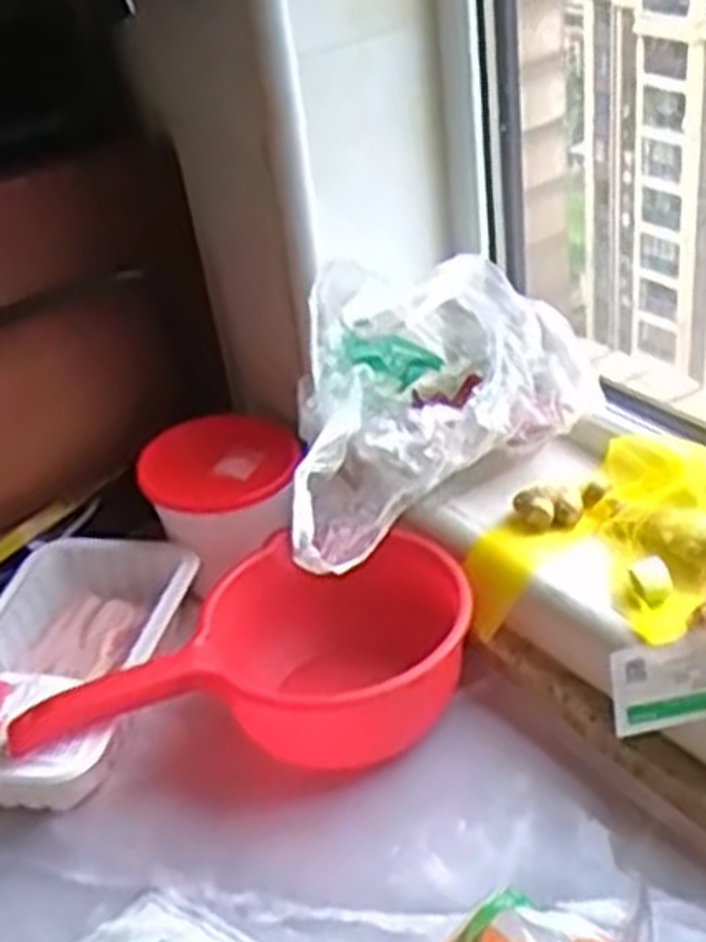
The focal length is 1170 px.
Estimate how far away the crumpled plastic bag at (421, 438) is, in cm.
77.6
